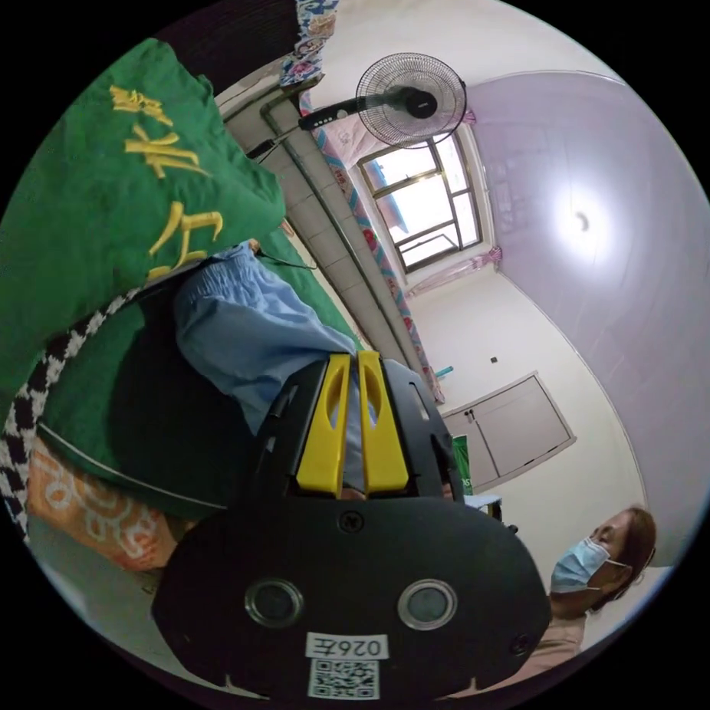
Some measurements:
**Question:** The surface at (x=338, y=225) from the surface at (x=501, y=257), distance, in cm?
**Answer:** 389.4 centimetres

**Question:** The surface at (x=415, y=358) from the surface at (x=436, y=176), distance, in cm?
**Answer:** 301.2 centimetres

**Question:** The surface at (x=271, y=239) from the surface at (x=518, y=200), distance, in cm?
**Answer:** 366.9 centimetres

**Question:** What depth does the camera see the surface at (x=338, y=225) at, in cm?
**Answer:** 123.3 centimetres

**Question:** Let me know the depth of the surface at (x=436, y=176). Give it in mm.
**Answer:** 2644 millimetres

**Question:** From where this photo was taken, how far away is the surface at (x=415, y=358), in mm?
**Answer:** 2300 millimetres

